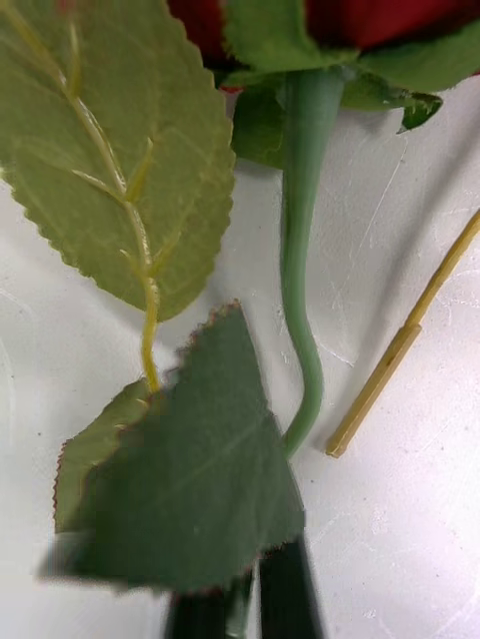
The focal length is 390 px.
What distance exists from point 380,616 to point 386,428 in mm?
55

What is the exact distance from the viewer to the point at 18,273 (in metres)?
0.09

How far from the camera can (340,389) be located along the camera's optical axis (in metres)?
0.10

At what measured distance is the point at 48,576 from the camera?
10.5cm

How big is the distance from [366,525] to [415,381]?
4.0 cm

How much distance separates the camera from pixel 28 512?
10.2 cm

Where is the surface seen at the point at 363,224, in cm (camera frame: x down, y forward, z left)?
(-2.2, 9.0, -2.9)

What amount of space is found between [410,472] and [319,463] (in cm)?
2.3

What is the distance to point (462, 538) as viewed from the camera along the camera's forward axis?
0.335 feet

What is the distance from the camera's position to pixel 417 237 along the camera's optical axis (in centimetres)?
9.0

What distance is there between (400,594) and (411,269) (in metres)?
0.09

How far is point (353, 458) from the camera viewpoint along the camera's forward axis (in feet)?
0.32

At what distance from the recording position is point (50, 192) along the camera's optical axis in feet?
0.21

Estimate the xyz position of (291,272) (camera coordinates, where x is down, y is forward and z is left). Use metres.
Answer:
(-0.009, 0.074, -0.011)

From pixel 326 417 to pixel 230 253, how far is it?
0.05m

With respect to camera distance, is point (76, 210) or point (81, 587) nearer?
point (76, 210)

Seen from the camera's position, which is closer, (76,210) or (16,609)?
(76,210)

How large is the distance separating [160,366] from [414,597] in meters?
0.09

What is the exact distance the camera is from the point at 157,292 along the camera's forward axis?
6.5 cm

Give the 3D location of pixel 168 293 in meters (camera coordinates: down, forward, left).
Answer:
(-0.005, 0.065, 0.011)
